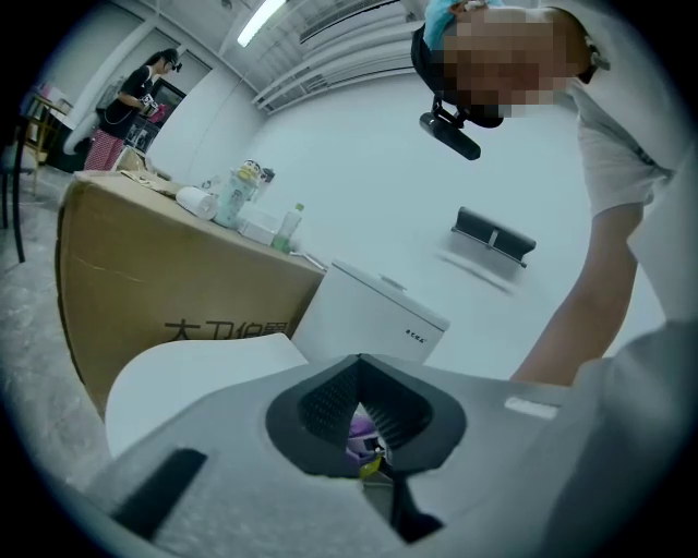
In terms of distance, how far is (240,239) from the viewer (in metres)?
0.35

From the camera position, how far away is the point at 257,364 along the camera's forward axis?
12.80 inches

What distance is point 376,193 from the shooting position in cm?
77.7

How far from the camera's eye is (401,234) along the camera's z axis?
0.68 metres

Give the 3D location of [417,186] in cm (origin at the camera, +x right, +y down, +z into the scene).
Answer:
(29.0, -40.7, 68.6)

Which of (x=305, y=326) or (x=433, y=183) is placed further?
(x=433, y=183)

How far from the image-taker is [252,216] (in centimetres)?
53.8

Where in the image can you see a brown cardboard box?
(143, 273)

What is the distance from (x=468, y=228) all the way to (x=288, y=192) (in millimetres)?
1214

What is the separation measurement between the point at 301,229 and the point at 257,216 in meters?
0.42

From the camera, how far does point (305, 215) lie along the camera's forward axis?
0.98m

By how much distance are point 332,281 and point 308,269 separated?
3.13 inches

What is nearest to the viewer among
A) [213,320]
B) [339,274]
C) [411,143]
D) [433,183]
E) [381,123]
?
[213,320]

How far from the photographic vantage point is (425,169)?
2.243 feet

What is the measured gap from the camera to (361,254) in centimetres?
74.2

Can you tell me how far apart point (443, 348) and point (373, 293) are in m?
0.36

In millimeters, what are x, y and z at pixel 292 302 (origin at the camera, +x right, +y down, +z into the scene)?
(-191, 88, 485)

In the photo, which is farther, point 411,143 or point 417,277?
point 411,143
